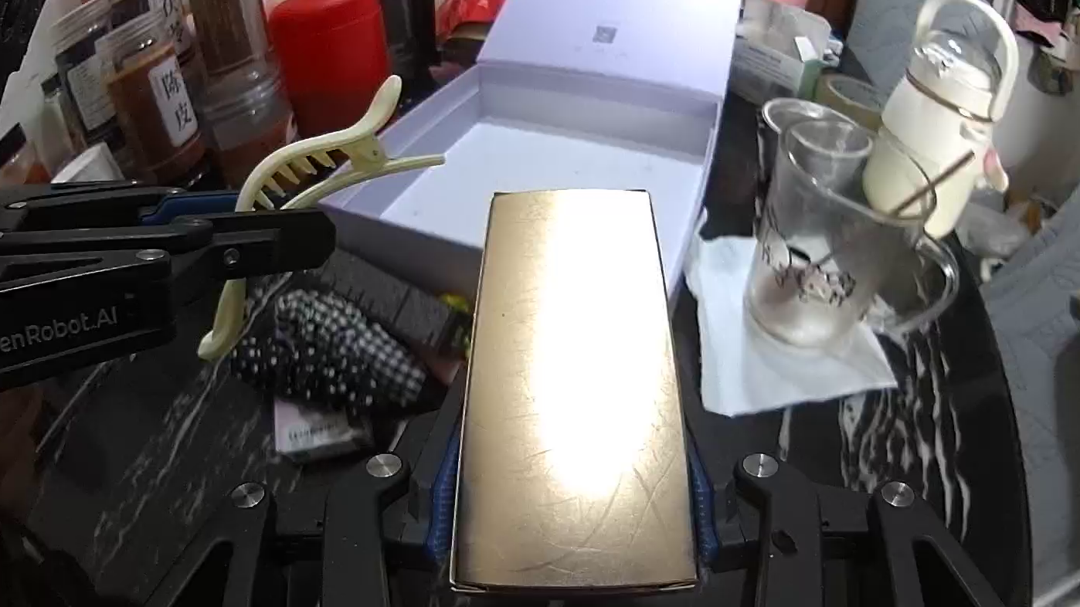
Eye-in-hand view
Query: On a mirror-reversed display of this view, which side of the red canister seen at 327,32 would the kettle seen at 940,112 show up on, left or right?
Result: left
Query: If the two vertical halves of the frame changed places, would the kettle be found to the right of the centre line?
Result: no
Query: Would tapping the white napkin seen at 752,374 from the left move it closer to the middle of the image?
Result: no
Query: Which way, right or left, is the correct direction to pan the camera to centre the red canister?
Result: left
